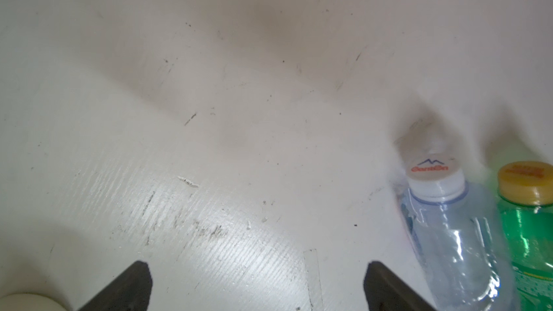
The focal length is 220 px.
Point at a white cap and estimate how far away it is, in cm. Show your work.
Pixel: (435, 174)
Edge pixels: (430, 154), (441, 201)
Apparent span = √((441 − 430)² + (201 − 154)²) = 48 px
Physical span ≈ 3.3 cm
Depth = focal length × physical span / apparent span = 220 × 3.3 / 48 = 15.1 cm
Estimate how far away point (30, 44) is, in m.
0.132
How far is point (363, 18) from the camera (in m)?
0.152
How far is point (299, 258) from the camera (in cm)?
19.2
